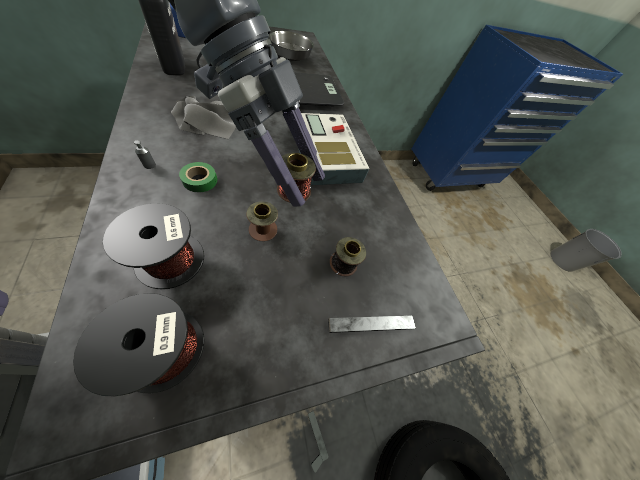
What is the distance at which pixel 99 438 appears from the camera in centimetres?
24.7

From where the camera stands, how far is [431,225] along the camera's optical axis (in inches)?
69.32

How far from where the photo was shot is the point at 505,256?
173.1cm

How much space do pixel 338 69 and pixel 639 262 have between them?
96.06 inches

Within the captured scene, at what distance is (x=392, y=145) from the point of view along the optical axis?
196.5 cm

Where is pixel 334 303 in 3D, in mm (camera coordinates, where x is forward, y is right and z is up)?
(372, 23, -103)

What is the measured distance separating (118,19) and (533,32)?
89.76 inches

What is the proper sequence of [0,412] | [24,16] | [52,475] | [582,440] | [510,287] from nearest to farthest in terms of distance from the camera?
[52,475] → [0,412] → [24,16] → [582,440] → [510,287]

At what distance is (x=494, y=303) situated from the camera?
1.50 meters

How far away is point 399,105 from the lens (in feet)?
5.43

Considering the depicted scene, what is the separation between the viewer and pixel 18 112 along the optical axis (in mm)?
1168

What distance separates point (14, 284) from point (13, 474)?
1.41m

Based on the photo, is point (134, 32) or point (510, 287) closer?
point (134, 32)

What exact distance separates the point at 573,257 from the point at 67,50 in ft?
10.47

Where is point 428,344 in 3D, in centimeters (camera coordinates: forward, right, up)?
(36.4, 17.2, -16.6)

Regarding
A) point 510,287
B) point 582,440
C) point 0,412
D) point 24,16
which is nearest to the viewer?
point 0,412

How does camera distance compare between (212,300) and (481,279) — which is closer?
(212,300)

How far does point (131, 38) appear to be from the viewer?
40.97 inches

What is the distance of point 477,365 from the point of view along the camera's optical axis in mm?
1264

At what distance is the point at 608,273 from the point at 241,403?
8.951 feet

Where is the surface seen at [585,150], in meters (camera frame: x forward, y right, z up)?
(1.802, 2.080, 0.701)

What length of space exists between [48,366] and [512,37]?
7.223ft

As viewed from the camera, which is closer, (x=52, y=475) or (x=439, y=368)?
(x=52, y=475)
